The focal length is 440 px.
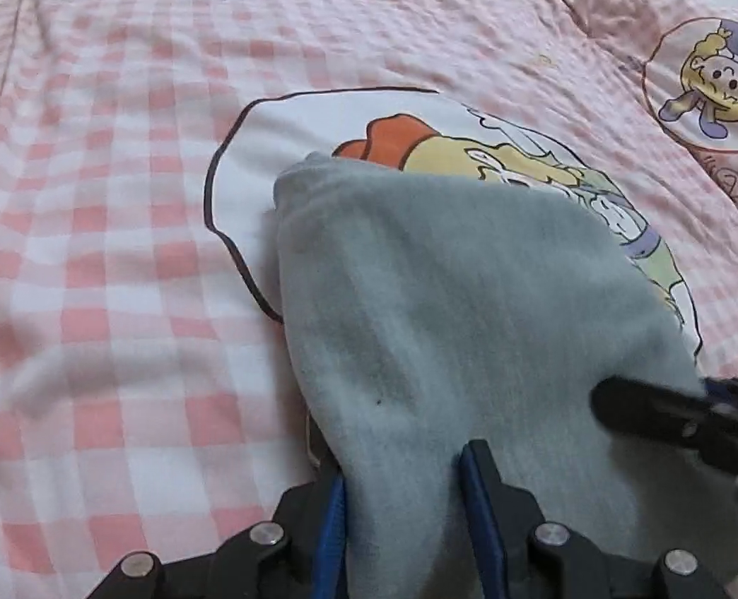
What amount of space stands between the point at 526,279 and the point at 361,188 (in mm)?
62

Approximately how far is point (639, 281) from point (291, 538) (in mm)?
162

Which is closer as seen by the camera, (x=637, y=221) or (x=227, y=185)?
(x=227, y=185)

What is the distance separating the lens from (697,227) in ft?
1.17

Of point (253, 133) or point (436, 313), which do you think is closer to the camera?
point (436, 313)

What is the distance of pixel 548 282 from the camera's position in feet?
0.45

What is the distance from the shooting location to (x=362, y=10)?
0.43m

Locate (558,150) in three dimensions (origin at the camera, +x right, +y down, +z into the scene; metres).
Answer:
(0.160, -0.132, 0.335)

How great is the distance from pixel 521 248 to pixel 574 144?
28.4cm

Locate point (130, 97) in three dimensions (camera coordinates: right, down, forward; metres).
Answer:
(-0.146, -0.126, 0.216)

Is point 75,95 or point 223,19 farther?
point 223,19

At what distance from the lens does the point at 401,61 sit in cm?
33.0

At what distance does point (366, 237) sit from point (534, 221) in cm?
6.3

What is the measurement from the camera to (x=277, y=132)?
0.743 feet

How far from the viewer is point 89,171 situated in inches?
6.95

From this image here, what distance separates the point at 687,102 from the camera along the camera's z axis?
54.1cm

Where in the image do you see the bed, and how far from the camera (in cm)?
(68, 297), 12.8 cm

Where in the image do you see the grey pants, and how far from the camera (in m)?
(464, 311), 0.129 m

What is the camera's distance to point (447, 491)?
103 mm
